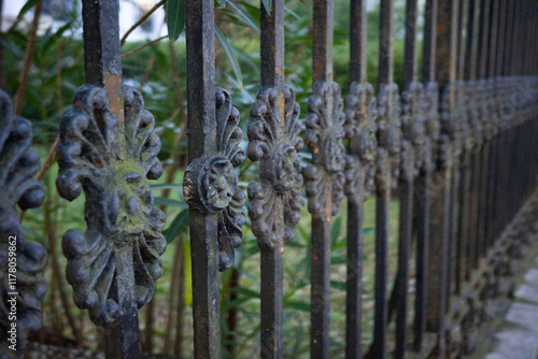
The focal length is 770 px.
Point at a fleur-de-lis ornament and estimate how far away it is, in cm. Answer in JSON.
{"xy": [110, 201], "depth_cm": 51.1}
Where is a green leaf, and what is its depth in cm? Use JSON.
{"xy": [230, 56], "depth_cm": 71.2}
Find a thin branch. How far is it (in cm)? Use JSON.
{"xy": [143, 46], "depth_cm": 72.6}
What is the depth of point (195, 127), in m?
0.568
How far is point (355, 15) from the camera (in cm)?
73.8
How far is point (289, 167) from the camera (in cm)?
64.7
